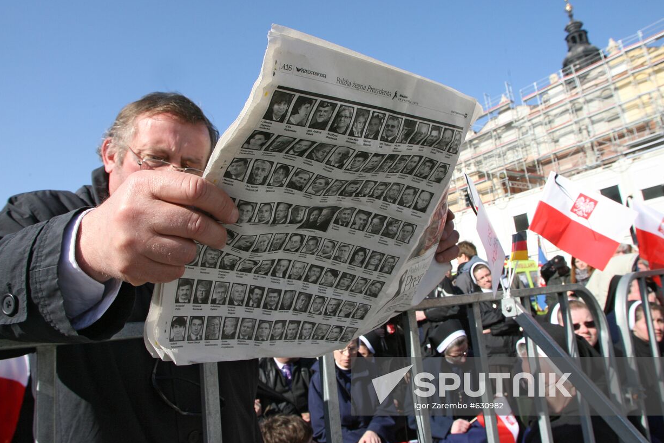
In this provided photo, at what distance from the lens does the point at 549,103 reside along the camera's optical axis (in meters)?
31.6

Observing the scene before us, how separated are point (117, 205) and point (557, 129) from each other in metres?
33.0

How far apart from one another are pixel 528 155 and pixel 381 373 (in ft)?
105

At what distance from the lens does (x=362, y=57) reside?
74cm

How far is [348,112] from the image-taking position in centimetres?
76

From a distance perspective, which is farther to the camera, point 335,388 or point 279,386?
point 279,386

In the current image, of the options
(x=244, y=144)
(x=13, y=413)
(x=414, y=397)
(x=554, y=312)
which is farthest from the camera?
(x=554, y=312)

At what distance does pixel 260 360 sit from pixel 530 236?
63.5 ft

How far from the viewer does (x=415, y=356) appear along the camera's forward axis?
1423mm

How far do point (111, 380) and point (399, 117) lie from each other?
2.57 feet

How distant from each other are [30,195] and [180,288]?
0.53 m

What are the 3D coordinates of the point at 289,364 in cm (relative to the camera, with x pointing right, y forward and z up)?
(-33, 388, -113)

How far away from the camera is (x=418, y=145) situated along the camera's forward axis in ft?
2.98

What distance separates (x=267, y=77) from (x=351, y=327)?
0.66m

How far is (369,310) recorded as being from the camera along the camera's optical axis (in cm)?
113

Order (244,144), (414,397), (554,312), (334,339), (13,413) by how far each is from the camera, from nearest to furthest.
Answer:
(244,144) < (334,339) < (414,397) < (13,413) < (554,312)

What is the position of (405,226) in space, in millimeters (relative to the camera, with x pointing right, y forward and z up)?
(154, 1040, -9)

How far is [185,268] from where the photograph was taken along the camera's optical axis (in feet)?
2.59

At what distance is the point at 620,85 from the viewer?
2875 centimetres

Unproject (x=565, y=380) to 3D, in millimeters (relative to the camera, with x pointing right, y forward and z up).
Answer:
(1015, 2160, -694)

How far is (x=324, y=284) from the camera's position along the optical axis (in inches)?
40.0

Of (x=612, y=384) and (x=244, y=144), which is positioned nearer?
(x=244, y=144)
